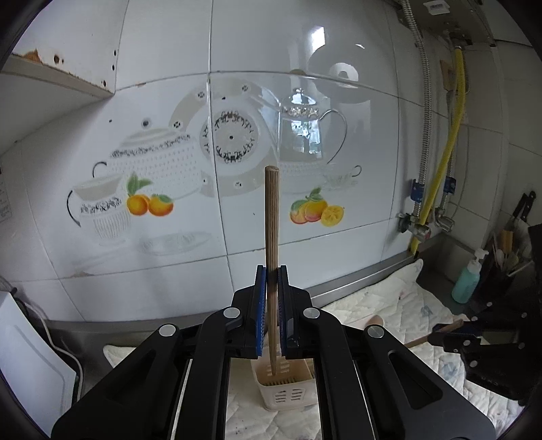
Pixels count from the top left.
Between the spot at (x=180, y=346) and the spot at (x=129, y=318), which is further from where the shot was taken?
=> When the spot at (x=129, y=318) and the spot at (x=180, y=346) are compared by camera distance, the farther is the spot at (x=129, y=318).
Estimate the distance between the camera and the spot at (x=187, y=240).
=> Looking through the camera, the spot at (x=187, y=240) is about 27.0 centimetres away.
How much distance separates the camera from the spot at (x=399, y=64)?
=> Looking through the camera, the spot at (x=399, y=64) is about 26.8 centimetres away.
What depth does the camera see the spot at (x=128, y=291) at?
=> Seen from the camera, the spot at (x=128, y=291) lies at a depth of 26.5 centimetres.
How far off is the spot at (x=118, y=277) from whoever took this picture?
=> Looking through the camera, the spot at (x=118, y=277) is about 25.1 centimetres away.
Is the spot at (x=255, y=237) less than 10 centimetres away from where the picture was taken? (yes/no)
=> no
